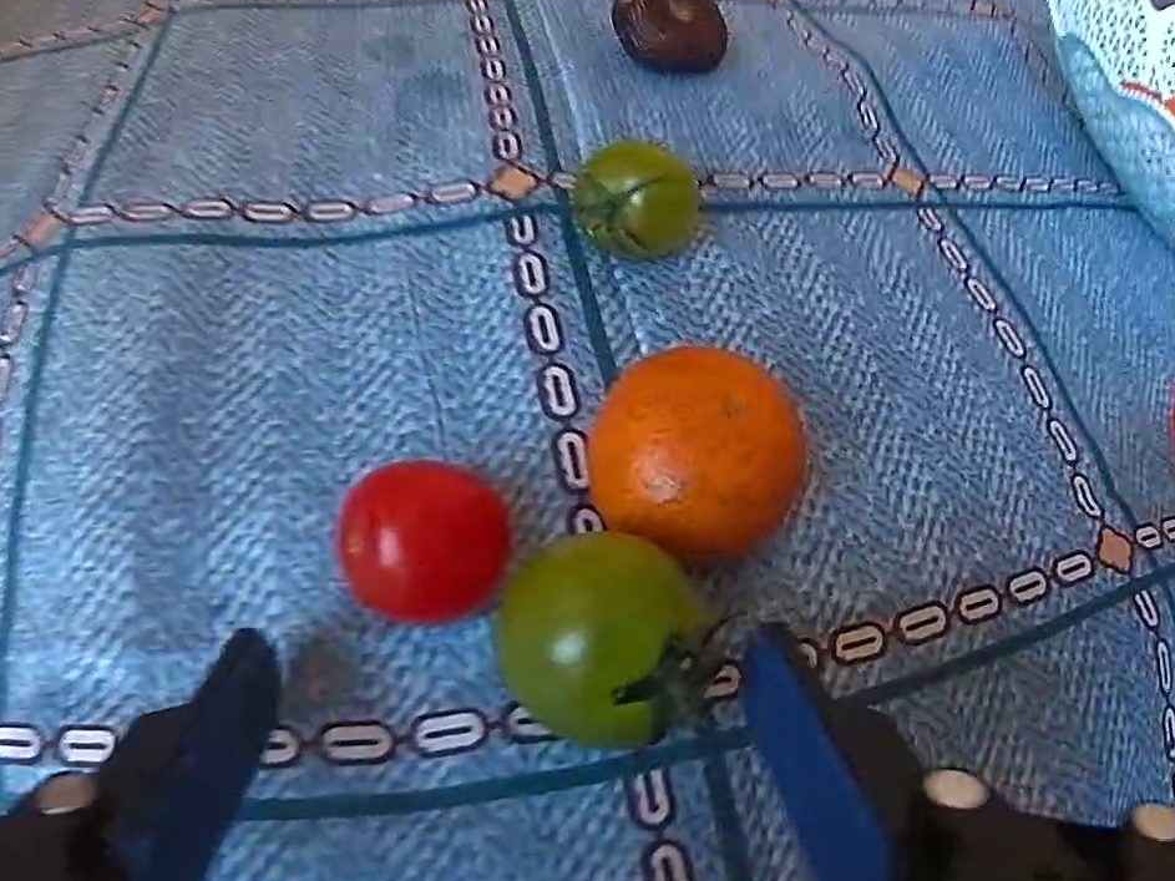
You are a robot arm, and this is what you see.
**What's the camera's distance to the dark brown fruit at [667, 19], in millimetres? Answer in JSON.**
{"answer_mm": 219}

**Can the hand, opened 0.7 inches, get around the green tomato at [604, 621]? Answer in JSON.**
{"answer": false}

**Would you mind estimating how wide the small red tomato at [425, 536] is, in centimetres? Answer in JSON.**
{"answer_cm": 2.8}

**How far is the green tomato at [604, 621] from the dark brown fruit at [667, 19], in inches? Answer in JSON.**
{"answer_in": 7.9}

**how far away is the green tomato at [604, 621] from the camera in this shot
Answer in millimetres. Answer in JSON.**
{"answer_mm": 104}

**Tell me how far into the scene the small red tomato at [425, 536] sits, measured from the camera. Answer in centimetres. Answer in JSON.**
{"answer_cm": 12.0}

